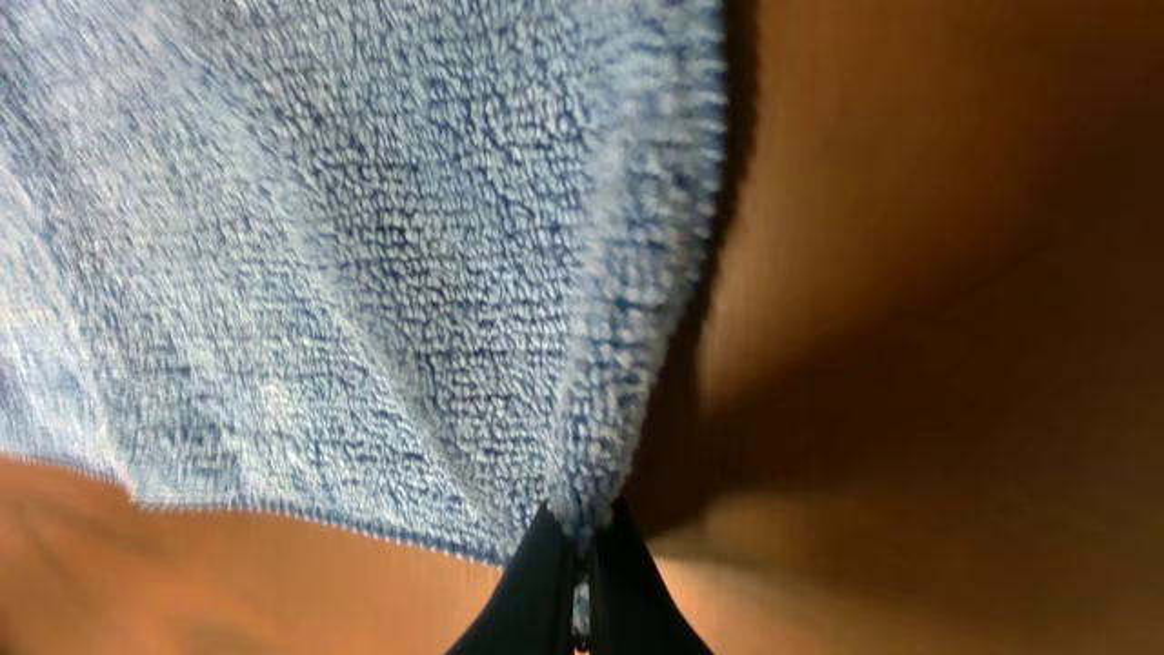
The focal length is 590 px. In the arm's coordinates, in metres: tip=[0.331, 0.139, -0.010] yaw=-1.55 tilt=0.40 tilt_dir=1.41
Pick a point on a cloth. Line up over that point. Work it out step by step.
Cloth: pixel (357, 199)
Going straight down, the gripper lands at: (588, 520)
Gap right in the image: about -0.041 m
Gap up in the image: about 0.051 m
Image right, in the arm's axes = (cos(yaw), sin(yaw)) = (cos(-1.55), sin(-1.55)) = (0.021, -1.000)
Image up, in the arm's axes = (-sin(yaw), cos(yaw)) = (1.000, 0.021)
Move = gap right * image right + gap up * image up = -0.041 * (0.021, -1.000) + 0.051 * (1.000, 0.021) = (0.050, 0.042) m
Target = tip + move = (0.331, 0.139) + (0.050, 0.042) = (0.381, 0.181) m
Length of the move = sqrt(0.050^2 + 0.042^2) = 0.065 m
Lined up already (within 0.02 m)? 0.065 >= 0.02, so no
